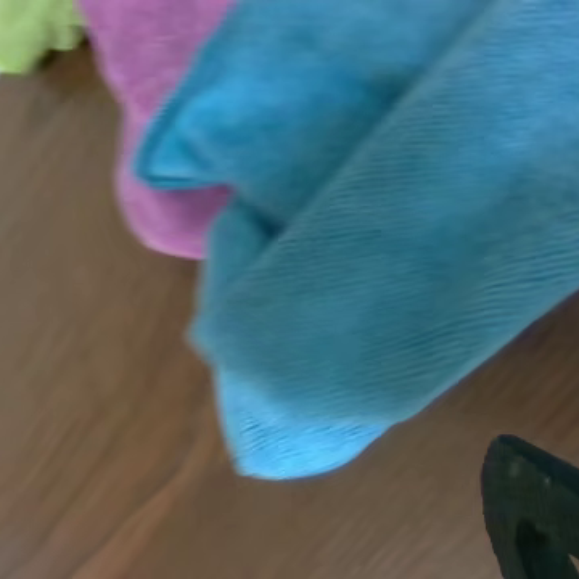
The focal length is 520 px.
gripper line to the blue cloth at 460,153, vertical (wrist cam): 43 millimeters up.
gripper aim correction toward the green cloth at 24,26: 128 millimeters to the left, 85 millimeters up.
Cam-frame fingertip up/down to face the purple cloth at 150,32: Up.
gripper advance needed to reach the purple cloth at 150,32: 194 millimeters.
